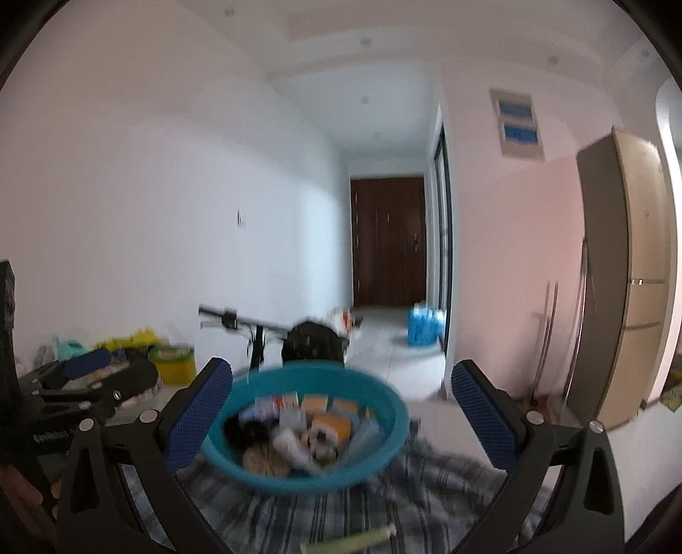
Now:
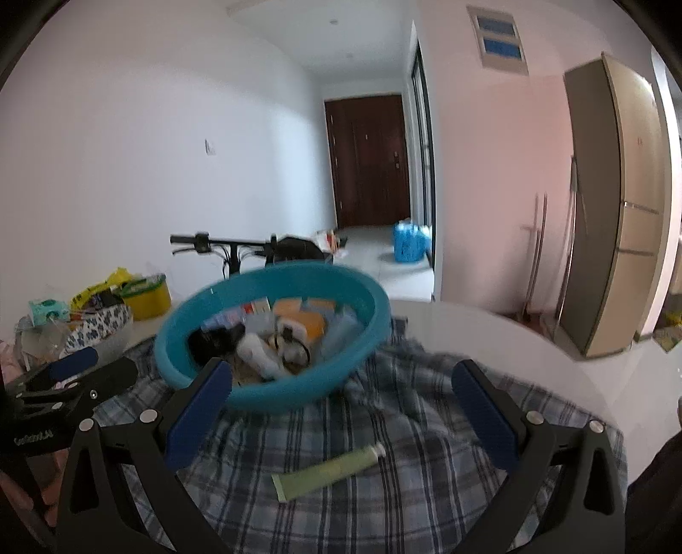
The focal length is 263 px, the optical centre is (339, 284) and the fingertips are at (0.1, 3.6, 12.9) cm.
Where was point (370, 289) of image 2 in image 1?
[390, 397]
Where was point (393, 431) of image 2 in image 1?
[403, 516]
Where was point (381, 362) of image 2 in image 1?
[396, 460]
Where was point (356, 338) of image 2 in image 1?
[379, 446]
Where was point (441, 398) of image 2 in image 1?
[445, 492]
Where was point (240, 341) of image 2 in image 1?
[275, 434]
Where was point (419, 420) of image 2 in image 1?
[424, 507]
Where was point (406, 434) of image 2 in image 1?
[414, 519]
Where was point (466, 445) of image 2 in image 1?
[462, 527]
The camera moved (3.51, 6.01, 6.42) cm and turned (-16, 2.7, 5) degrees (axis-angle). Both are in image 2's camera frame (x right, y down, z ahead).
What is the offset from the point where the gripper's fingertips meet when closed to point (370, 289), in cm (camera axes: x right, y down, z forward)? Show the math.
Same point in image 1: (390, 397)
Lens distortion: too large to triangulate
Estimated depth ≈ 38.6 cm
Right of the camera = (x - centre x) * depth / focal length = (370 - 339) * 38.6 / 263 = 4.5 cm
Down from the camera = (y - centre y) * depth / focal length = (289 - 284) * 38.6 / 263 = 0.7 cm
From the fingertips = (right, down, depth) - fingertips = (4.5, 0.7, 38.6) - (0.1, 3.6, 12.9) = (4.4, -2.9, 25.7) cm
Between the fingers? no
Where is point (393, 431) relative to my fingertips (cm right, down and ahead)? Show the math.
Same point in image 1: (403, 516)
Lens distortion: too large to triangulate
Estimated depth ≈ 23.8 cm
Right of the camera ≈ 5.6 cm
Down from the camera ≈ 15.2 cm
From the fingertips = (right, down, depth) - fingertips = (5.6, 15.2, 23.8) - (0.1, 3.6, 12.9) = (5.5, 11.6, 10.9) cm
Between the fingers? no
